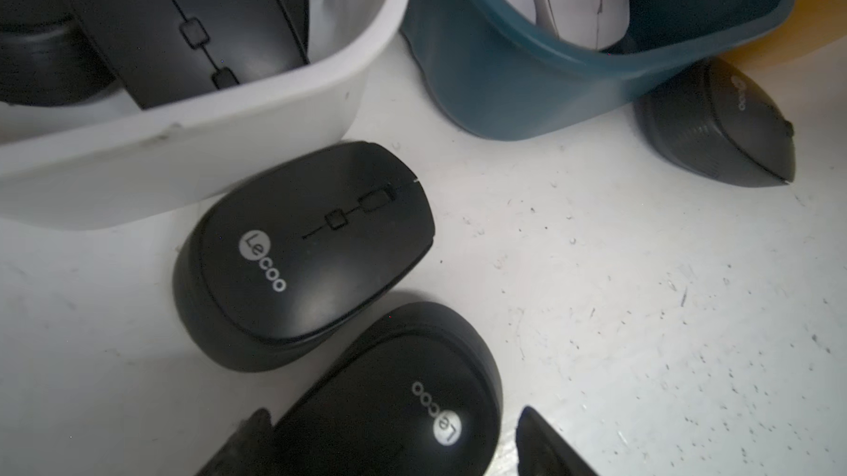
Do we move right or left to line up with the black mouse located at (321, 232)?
Left
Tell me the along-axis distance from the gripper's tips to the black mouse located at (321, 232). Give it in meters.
Around 0.033 m
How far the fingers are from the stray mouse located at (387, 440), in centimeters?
Around 0.7 cm
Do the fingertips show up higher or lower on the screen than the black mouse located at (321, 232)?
Lower
